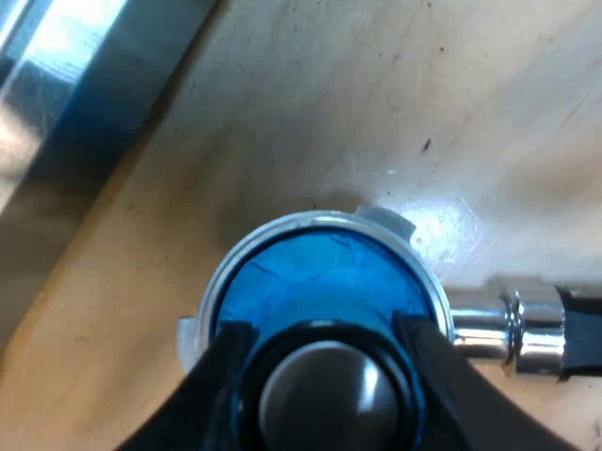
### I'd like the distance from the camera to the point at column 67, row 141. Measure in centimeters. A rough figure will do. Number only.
14

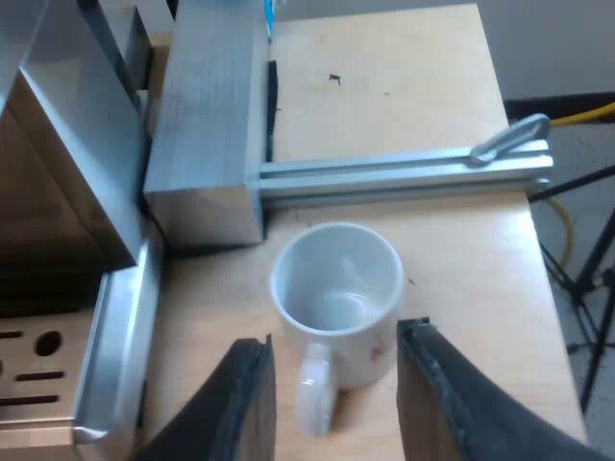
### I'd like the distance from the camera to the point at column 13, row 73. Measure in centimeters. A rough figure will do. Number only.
29

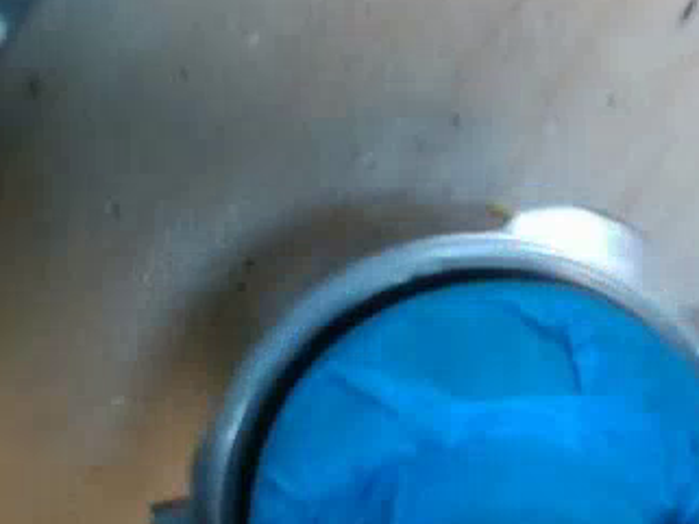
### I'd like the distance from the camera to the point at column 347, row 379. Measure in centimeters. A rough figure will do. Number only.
13

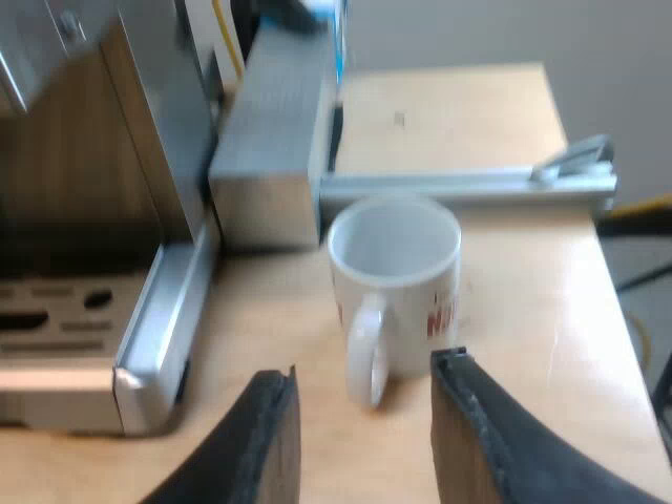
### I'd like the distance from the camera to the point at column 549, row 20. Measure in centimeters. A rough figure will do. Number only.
126

